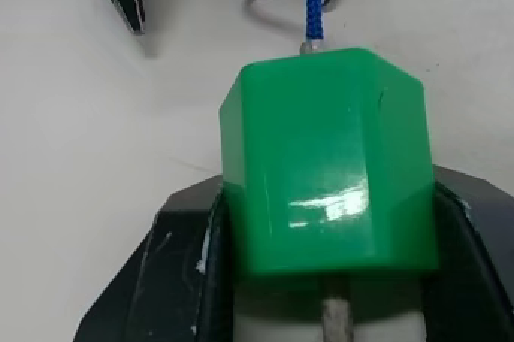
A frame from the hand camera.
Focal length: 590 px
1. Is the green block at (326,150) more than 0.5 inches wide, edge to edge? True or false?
True
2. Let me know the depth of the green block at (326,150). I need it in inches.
Seen from the camera, the green block at (326,150) lies at a depth of 3.2 inches.
